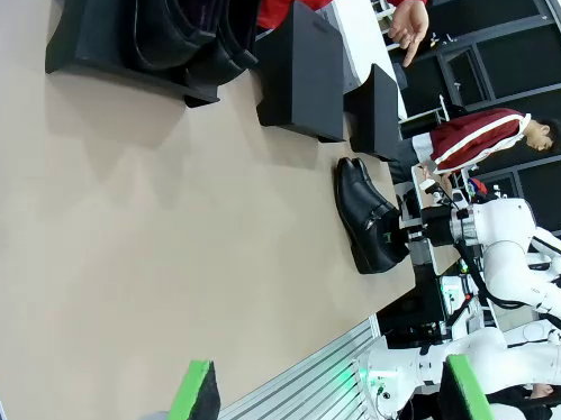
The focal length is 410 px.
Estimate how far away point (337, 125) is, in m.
0.81
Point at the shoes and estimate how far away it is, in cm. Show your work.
Pixel: (369, 215)
Opposite edges: (350, 158), (388, 270)
Apparent span = √((388 - 350)² + (270 - 158)²) = 118 px
True span ≈ 26.7 cm
Distance from the camera = focal length × true span / apparent span = 410 × 26.7 / 118 = 92.8 cm
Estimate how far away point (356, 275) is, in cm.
90.1
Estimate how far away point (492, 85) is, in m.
4.07
